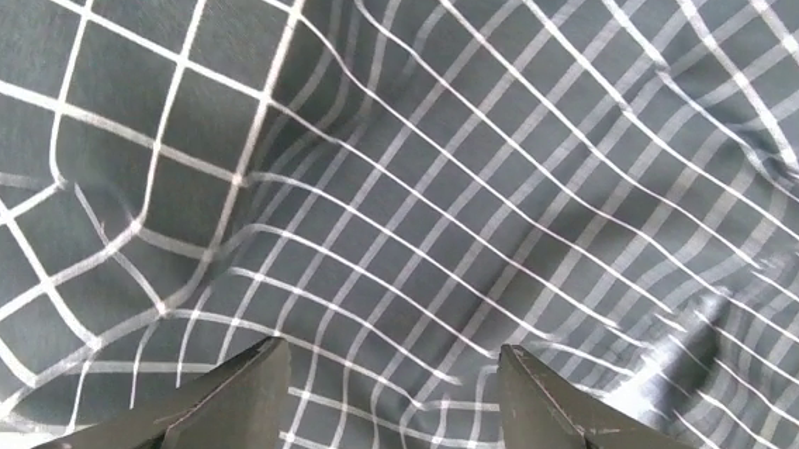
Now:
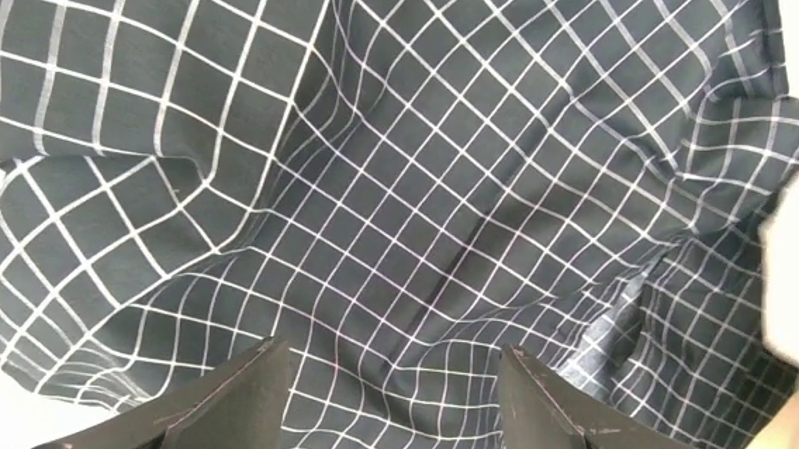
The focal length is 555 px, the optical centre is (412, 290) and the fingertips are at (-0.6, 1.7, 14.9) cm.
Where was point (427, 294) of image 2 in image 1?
[458, 319]
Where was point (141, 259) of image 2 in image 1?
[58, 321]
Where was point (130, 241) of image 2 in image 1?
[41, 297]
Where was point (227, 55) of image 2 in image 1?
[166, 27]
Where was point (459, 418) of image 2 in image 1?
out of view
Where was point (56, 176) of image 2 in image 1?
out of view
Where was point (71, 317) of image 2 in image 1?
out of view
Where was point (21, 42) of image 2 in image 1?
out of view
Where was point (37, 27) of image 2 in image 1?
out of view
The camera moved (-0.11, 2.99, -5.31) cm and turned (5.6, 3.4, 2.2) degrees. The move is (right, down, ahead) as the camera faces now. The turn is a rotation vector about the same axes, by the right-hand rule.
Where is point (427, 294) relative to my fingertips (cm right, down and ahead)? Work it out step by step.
Same point in image 1: (458, 319)
Lens distortion: small
Corrected for the turn = (458, 319) rotated by (-5.6, -3.4, -2.2) degrees = (427, 372)
Disparity in y = 372 - 294 = 78 px
Pixels from centre = 372 - 290 = 82 px
Depth = (focal length * move down - pixels from centre * move ahead) / disparity = (555 * 2.99 - 82 * (-5.31)) / 78 = (1659.45 - (-435.42)) / 78 = 2094.87 / 78 = 26.9 cm
Right of the camera = (x - centre x) * depth / focal length = (427 - 412) * 26.9 / 555 = 0.7 cm
Down from the camera = (y - centre y) * depth / focal length = (294 - 290) * 26.9 / 555 = 0.2 cm
From the fingertips = (right, down, depth) - fingertips = (0.7, 0.2, 26.9) - (-0.6, 1.7, 14.9) = (1.3, -1.5, 12.0) cm
Between the fingers? no
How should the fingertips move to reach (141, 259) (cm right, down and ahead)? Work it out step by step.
Same point in image 1: (58, 321)
Lens distortion: small
Corrected for the turn = (58, 321) rotated by (-5.6, -3.4, -2.2) degrees = (8, 393)
Disparity in y = 393 - 259 = 134 px
Pixels from centre = 393 - 290 = 103 px
Depth = (focal length * move down - pixels from centre * move ahead) / disparity = (555 * 2.99 - 103 * (-5.31)) / 134 = (1659.45 - (-546.93)) / 134 = 2206.38 / 134 = 16.5 cm
Right of the camera = (x - centre x) * depth / focal length = (141 - 412) * 16.5 / 555 = -8.1 cm
Down from the camera = (y - centre y) * depth / focal length = (259 - 290) * 16.5 / 555 = -0.9 cm
From the fingertips = (right, down, depth) - fingertips = (-8.1, -0.9, 16.5) - (-0.6, 1.7, 14.9) = (-7.5, -2.6, 1.6) cm
Between the fingers? no
